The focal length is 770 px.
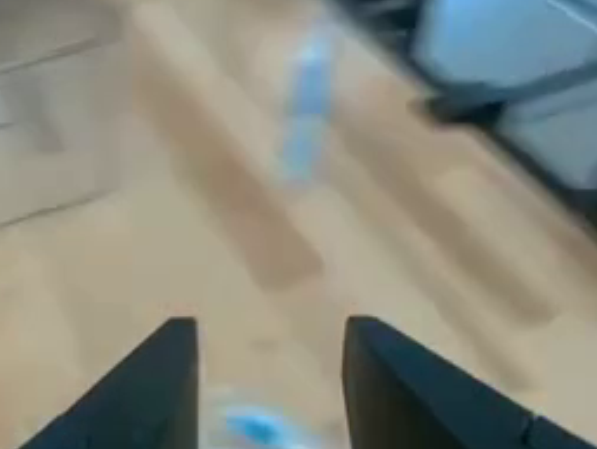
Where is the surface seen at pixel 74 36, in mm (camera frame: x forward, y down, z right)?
(536, -136, -163)

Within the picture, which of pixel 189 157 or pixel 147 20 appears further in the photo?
pixel 147 20

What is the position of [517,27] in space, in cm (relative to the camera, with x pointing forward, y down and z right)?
(217.3, -54.5, 59.7)

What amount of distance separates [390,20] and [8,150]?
48.8cm

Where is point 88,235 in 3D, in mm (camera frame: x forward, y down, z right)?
(404, 6, -114)

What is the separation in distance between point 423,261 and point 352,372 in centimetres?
31.7

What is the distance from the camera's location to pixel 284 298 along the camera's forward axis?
38.7 centimetres

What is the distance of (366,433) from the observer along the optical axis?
0.312ft

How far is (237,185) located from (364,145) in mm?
88

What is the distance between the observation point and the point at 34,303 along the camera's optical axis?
0.369 meters

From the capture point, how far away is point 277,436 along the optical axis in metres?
0.326

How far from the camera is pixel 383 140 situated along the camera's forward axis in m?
0.481

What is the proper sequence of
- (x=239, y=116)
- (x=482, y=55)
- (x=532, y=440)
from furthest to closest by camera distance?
1. (x=482, y=55)
2. (x=239, y=116)
3. (x=532, y=440)

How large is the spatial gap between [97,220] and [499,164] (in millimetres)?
240

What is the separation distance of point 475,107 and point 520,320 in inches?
6.30

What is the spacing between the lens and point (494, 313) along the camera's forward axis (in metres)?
0.393

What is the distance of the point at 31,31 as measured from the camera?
53.6 cm

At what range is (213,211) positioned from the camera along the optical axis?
426 millimetres

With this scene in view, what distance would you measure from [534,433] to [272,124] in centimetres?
42.0

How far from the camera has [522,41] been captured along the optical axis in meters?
2.123

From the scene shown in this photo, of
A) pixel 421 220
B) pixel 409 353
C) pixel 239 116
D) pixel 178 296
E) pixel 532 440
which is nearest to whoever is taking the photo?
pixel 532 440

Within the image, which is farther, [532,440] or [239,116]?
[239,116]

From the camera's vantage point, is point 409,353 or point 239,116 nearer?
point 409,353
